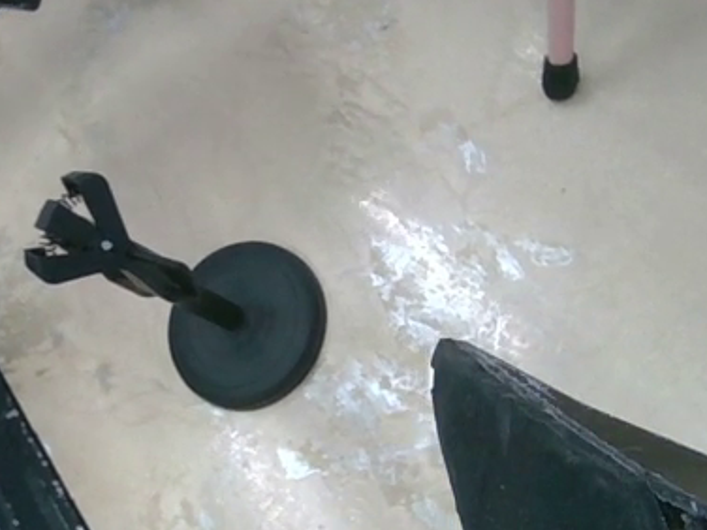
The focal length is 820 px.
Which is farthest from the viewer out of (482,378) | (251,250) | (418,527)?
(251,250)

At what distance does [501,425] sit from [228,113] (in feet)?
1.639

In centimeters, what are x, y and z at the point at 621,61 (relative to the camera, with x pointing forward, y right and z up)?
(49.4, 14.7, 11.5)

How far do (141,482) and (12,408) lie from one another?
13.3 centimetres

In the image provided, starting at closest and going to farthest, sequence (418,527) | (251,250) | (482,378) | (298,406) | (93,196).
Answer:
(482,378) < (93,196) < (418,527) < (298,406) < (251,250)

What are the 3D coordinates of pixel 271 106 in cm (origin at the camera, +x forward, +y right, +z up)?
(57.8, -6.0, 11.3)

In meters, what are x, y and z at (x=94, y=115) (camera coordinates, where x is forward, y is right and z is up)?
(0.644, -0.212, 0.123)

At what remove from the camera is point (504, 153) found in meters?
0.503

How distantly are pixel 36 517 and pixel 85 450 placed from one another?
0.059 m

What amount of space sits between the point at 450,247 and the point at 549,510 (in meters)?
0.394

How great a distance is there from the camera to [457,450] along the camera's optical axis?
5.55 inches

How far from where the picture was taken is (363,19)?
0.570 m

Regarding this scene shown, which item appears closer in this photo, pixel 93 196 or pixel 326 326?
pixel 93 196

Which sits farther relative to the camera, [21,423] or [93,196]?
[21,423]

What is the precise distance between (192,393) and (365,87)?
0.233m

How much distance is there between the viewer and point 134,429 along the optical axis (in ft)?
1.765

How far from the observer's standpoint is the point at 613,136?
482 millimetres

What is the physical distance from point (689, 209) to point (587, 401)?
112mm

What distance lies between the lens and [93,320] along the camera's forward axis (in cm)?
57.9

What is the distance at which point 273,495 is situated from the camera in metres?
0.489

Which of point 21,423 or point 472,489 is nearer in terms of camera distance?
point 472,489

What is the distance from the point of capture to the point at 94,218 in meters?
0.337

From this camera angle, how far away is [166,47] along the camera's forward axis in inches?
24.98
